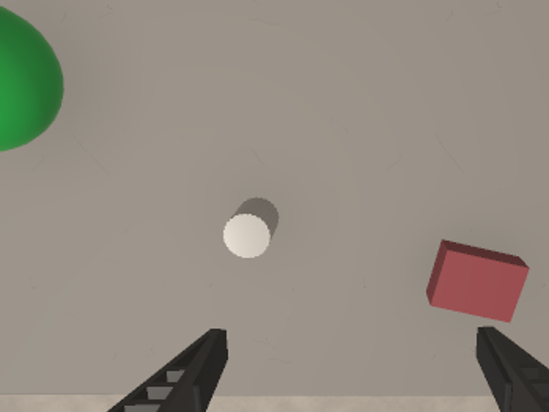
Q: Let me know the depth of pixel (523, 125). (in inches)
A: Pixel (523, 125) sits about 10 inches away.
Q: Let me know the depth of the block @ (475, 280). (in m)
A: Maybe 0.25 meters.
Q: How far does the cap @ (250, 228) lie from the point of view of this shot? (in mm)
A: Close to 247 millimeters.
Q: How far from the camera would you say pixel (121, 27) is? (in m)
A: Around 0.26 meters.
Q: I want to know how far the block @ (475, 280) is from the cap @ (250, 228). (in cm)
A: Around 12 centimeters, point to point.
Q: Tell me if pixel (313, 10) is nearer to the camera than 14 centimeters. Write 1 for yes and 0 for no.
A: 0
